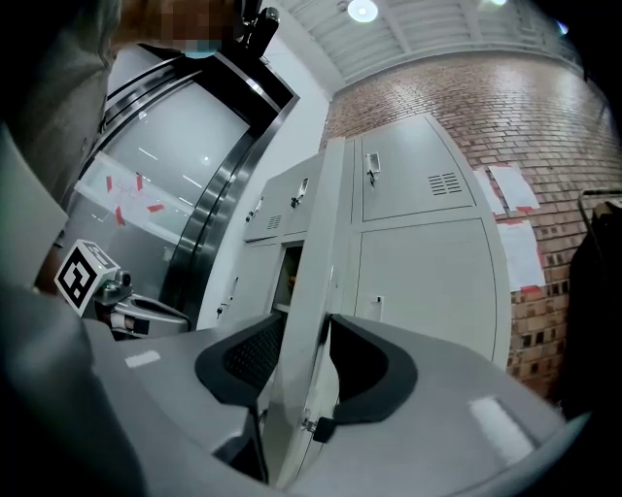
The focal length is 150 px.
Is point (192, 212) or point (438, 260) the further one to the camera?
point (192, 212)

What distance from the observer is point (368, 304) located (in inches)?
10.59

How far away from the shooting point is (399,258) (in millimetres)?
265

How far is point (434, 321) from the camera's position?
18.3 centimetres

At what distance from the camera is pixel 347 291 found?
0.309 m

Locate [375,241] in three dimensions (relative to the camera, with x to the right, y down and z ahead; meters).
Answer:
(0.146, -0.006, 0.313)

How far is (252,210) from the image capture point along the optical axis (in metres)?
0.824

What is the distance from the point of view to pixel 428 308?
0.199m

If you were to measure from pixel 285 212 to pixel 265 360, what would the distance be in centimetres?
57.5

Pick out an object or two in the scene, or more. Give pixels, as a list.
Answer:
- brick wall [506, 97]

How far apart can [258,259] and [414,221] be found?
0.558 meters

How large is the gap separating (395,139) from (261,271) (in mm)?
668

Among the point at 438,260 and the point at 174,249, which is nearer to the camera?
the point at 438,260

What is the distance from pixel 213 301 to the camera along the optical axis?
0.589 meters

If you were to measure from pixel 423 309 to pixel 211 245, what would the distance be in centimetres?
79.4

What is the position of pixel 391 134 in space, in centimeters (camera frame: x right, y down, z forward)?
(27.9, -38.0, 40.1)

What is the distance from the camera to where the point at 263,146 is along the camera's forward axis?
92.9 centimetres

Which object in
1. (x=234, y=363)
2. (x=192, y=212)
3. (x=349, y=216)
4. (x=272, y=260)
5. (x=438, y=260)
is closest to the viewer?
(x=234, y=363)
